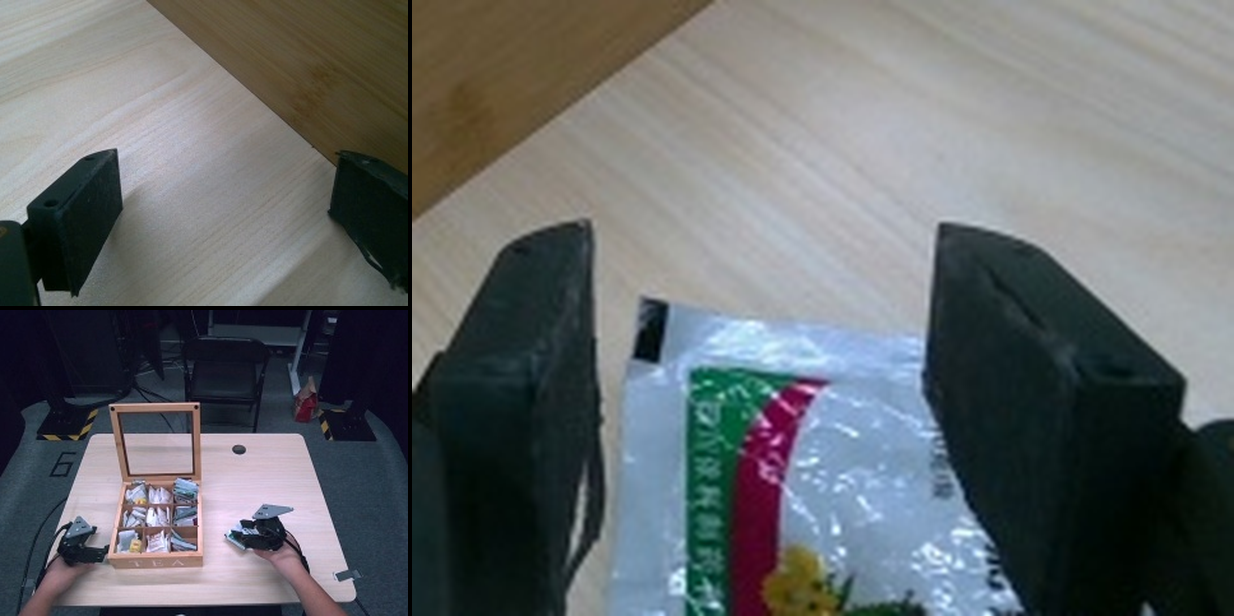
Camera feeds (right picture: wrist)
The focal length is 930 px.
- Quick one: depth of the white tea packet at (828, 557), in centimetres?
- 14.6 cm
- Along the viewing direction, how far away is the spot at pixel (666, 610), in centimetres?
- 14.3 cm
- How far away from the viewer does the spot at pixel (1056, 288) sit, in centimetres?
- 8.9 cm
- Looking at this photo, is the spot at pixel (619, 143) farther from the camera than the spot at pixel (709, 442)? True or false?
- true
